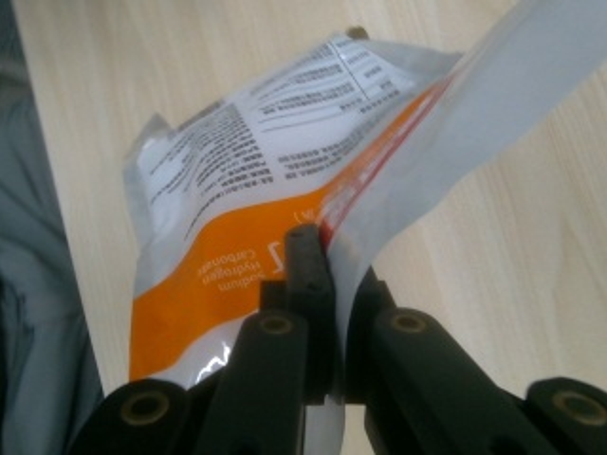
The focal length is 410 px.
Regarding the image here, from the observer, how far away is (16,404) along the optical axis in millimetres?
252

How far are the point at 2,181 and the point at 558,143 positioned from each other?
35.5cm

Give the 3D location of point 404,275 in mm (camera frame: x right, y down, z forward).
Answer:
(53, 26, 221)

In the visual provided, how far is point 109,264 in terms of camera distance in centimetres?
22.9

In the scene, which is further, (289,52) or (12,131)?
(12,131)

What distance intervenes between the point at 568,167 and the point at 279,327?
0.210m

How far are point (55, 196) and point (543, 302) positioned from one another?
310 millimetres

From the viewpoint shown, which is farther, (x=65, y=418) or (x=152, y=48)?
(x=65, y=418)

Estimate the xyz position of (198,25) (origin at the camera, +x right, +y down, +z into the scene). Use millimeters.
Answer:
(-62, -119, 238)

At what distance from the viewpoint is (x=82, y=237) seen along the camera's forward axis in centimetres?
23.1

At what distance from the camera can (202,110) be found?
23.2 centimetres

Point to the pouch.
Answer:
[258,218]

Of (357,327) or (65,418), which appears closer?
(357,327)

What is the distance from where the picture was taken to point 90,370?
0.900ft

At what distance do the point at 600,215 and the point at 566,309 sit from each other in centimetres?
5.2

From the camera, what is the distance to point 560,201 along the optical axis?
21.9 cm

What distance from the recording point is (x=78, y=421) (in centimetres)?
27.5

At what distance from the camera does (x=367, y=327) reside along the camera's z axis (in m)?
0.079
